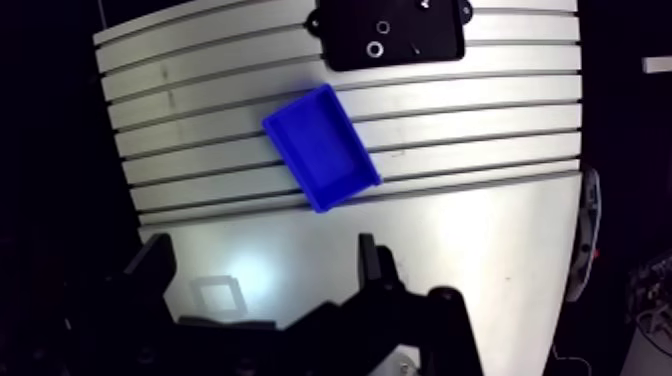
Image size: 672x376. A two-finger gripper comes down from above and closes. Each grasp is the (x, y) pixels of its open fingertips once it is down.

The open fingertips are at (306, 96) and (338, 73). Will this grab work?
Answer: No

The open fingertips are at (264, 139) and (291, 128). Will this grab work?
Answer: Yes

